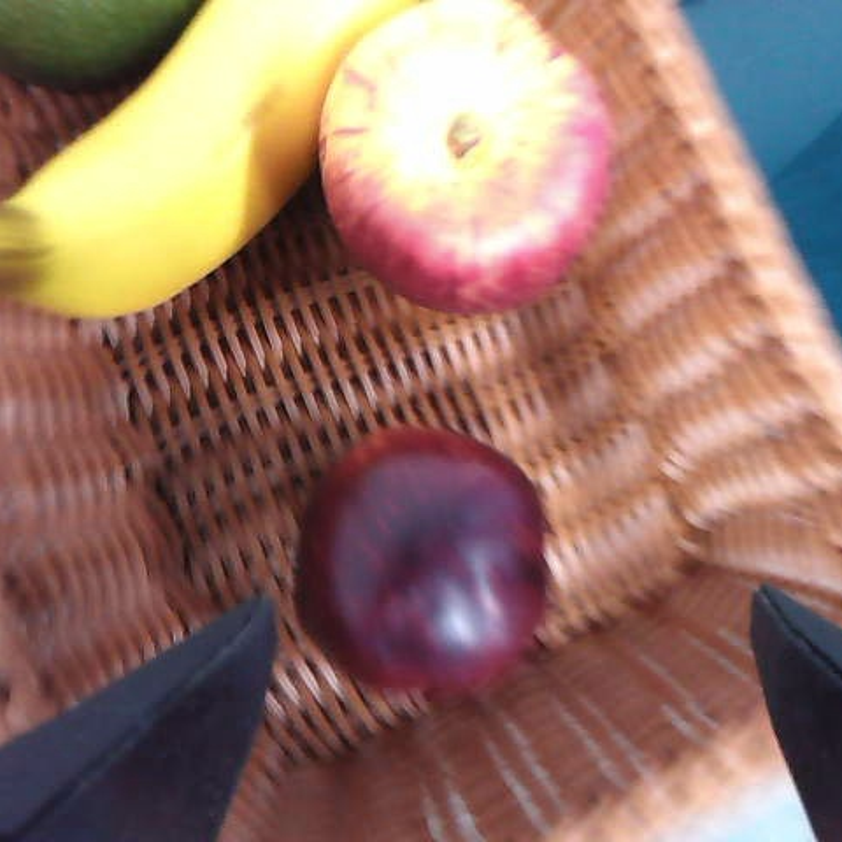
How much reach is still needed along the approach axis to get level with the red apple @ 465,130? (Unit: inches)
about 3.0 inches
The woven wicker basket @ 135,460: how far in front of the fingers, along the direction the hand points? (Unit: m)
about 0.083 metres
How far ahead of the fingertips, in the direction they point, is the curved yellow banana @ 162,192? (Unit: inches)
about 2.9 inches
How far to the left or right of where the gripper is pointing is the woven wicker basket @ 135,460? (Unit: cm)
left 9.8 centimetres
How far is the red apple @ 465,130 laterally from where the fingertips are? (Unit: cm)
left 1.2 centimetres
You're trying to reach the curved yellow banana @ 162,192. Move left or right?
left
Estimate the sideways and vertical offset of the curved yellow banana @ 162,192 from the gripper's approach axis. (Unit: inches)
left 3.1 inches; up 2.2 inches
